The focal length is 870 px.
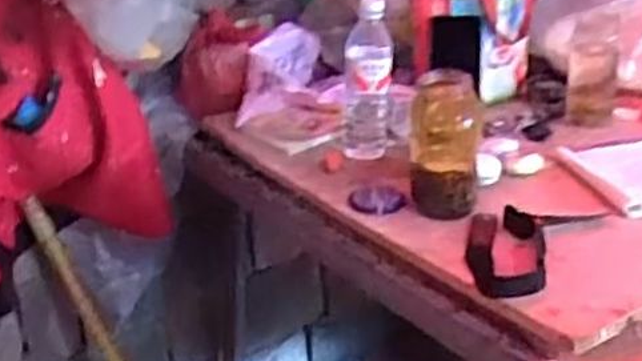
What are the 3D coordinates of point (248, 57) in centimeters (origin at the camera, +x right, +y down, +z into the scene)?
(-12.4, -20.8, 147.2)

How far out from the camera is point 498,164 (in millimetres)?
1241

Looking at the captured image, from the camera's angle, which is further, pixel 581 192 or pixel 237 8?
pixel 237 8

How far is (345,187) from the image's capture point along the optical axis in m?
1.206

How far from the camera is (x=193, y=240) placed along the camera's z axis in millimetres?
1715

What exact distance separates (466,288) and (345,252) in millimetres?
195

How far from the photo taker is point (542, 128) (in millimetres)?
1387

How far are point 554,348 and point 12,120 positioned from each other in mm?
792

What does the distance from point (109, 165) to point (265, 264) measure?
0.586 meters

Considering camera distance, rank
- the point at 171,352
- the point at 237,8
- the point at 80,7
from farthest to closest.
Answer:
the point at 171,352, the point at 237,8, the point at 80,7

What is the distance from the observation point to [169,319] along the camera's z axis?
5.900ft

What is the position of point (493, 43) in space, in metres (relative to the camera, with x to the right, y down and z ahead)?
(0.283, -0.226, 1.461)

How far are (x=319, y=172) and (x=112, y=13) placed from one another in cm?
37.0

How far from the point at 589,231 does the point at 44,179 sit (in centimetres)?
81.4

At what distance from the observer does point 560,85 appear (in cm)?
149.8

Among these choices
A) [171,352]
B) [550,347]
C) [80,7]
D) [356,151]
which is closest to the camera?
[550,347]

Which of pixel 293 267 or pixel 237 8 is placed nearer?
pixel 237 8

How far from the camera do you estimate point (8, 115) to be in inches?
47.64

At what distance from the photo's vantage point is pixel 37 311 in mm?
1531

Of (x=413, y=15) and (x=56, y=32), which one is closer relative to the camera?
(x=56, y=32)

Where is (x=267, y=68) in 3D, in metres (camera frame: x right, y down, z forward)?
(-0.089, -0.183, 1.416)

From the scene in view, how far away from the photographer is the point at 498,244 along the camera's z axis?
40.48 inches

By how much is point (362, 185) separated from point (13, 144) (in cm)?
51.6
